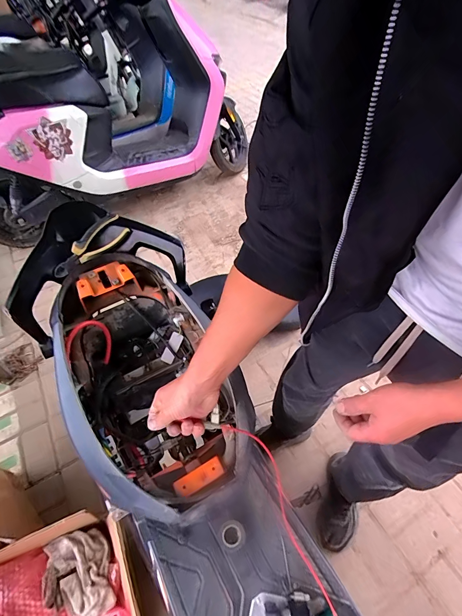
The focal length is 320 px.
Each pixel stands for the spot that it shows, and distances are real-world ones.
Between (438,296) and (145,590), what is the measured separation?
1.006 meters

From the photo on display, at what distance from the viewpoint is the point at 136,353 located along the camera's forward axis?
68.3cm

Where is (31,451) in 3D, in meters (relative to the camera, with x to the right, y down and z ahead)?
(-0.691, 0.496, 1.123)

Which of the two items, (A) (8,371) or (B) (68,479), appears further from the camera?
(A) (8,371)

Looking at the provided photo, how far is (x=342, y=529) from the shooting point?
895 millimetres

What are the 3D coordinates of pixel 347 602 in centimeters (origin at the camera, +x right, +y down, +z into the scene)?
(22.1, 55.9, 61.5)

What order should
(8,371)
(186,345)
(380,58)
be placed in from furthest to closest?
1. (8,371)
2. (186,345)
3. (380,58)

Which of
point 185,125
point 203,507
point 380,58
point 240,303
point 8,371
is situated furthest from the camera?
point 185,125

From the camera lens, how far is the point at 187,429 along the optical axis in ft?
1.554

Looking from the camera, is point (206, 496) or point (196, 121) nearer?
point (206, 496)

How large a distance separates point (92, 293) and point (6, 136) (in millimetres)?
1364

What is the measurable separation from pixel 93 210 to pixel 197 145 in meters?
1.501

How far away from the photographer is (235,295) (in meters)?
0.389

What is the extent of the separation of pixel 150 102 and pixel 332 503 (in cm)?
252.8

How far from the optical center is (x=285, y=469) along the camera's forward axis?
3.346 ft

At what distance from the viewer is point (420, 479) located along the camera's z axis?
598 mm

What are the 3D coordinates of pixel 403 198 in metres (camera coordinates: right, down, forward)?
(0.114, -0.073, 0.215)

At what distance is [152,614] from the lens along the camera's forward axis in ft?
2.740

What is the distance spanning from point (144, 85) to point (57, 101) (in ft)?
3.228

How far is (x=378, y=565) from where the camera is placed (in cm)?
88.5

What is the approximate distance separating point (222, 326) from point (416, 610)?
971 mm

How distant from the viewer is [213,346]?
421 mm

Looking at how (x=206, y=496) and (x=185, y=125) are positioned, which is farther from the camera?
(x=185, y=125)
